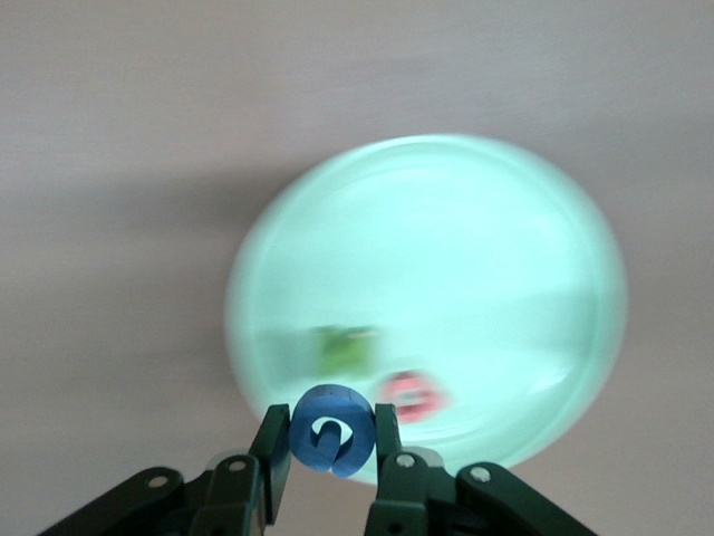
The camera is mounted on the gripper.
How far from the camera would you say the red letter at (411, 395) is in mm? ~257 mm.
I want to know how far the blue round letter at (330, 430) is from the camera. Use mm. ~151 mm.
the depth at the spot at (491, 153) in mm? ~206 mm.
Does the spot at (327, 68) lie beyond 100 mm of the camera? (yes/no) Yes.
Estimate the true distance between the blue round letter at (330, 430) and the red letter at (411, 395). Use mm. ~115 mm.
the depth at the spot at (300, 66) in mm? ~216 mm.
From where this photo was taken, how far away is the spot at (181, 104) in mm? ~221 mm.
